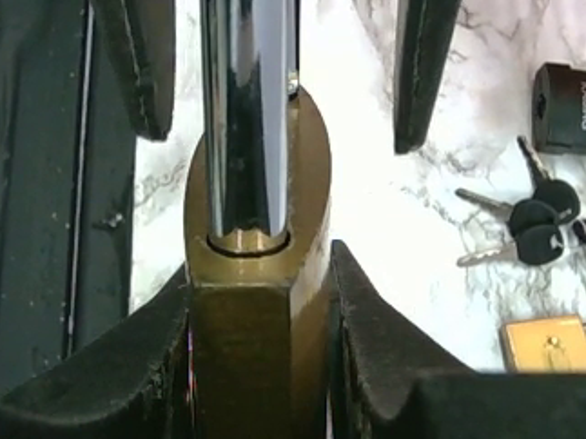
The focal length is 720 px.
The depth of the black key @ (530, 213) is seventeen inches.
